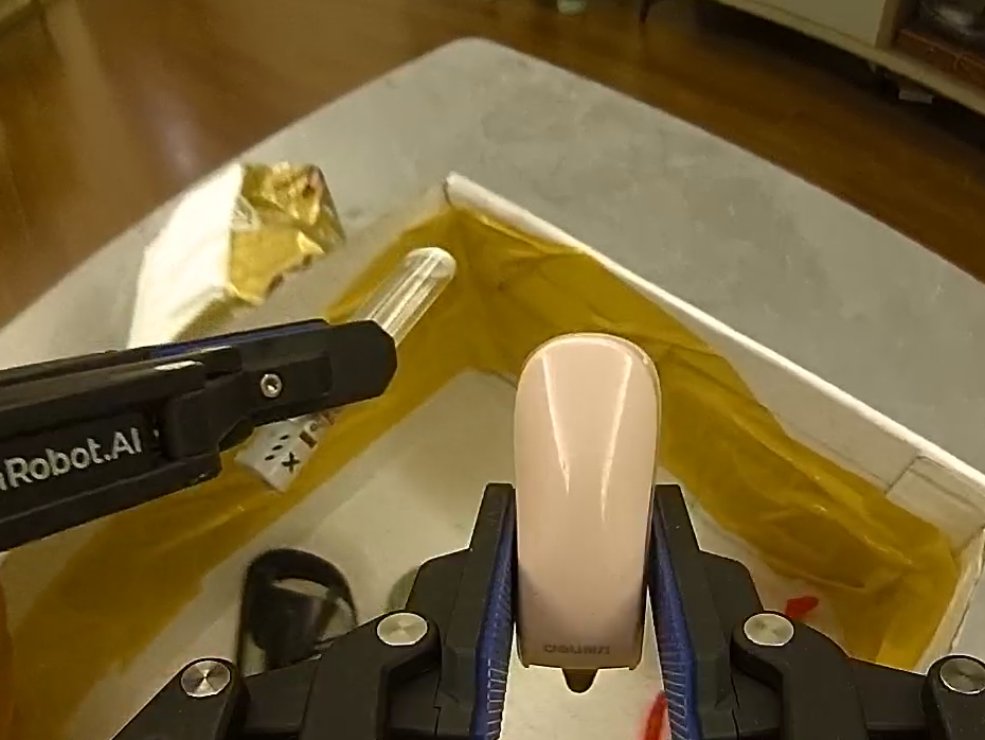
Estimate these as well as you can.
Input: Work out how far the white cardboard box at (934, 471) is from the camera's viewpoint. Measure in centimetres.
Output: 15.7 cm
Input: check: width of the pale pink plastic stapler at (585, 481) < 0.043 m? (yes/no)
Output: yes
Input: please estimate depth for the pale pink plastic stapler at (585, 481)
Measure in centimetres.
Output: 10.0 cm
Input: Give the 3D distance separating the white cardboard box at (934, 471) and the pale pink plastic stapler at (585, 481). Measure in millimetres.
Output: 114 mm
